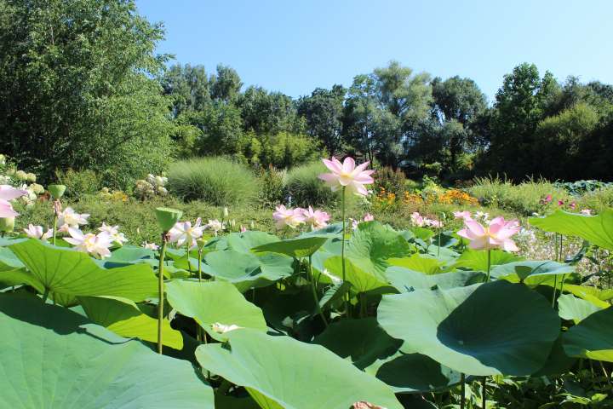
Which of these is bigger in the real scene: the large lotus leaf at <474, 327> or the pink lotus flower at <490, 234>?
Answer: large lotus leaf
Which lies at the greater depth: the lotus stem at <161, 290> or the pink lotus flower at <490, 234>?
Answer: pink lotus flower
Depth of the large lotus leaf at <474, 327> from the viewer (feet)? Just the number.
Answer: 5.5
